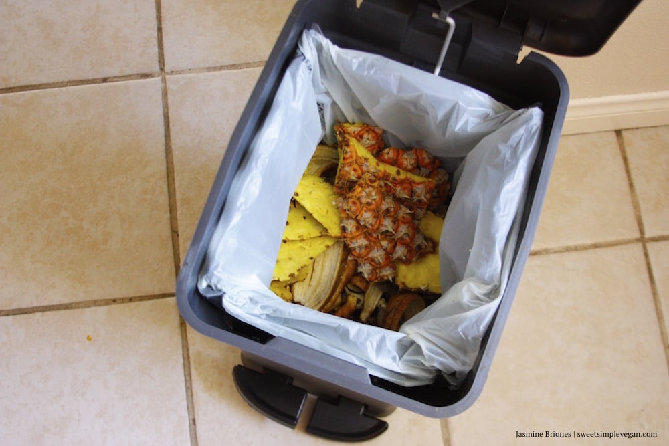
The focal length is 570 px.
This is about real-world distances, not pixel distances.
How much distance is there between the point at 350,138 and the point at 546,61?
21 centimetres

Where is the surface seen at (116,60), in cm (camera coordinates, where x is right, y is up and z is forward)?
(-32, 24, 82)

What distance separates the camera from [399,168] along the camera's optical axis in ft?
1.94

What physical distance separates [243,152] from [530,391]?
19.7 inches

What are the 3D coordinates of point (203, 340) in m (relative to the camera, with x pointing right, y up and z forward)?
(-0.17, -0.15, 0.74)

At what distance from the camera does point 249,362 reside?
2.21 feet

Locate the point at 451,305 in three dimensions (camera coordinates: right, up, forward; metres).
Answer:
(0.10, -0.07, 0.47)

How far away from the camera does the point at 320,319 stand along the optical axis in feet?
1.53

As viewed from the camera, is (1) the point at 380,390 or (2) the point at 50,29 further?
(2) the point at 50,29

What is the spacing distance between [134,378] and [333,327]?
1.24 ft

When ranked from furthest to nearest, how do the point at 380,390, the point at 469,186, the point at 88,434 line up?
the point at 88,434, the point at 469,186, the point at 380,390

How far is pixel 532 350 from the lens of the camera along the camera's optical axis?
739mm

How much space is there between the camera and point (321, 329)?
480 mm

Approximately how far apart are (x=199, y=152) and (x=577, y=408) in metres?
0.60

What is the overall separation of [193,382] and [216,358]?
4 cm

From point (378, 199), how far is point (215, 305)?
20 centimetres

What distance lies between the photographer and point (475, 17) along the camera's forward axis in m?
0.45

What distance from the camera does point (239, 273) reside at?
1.57 ft

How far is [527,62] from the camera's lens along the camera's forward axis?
1.52 feet

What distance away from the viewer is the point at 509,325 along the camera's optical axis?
0.75 metres

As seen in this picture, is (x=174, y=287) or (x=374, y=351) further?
(x=174, y=287)

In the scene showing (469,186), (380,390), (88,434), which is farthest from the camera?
(88,434)
